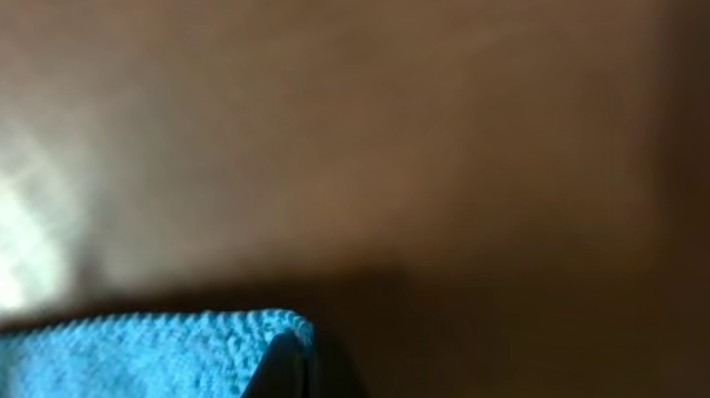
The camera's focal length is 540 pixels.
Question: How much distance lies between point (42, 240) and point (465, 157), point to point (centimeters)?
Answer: About 9.3 cm.

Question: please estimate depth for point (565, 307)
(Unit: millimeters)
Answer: Estimated at 121 mm.

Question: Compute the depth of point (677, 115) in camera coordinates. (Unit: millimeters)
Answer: Its depth is about 119 mm.

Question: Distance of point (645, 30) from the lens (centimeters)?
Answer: It's 11.6 cm away.

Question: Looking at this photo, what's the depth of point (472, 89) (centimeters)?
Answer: Somewhere near 11.5 cm.

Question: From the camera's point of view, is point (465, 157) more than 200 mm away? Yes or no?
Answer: No

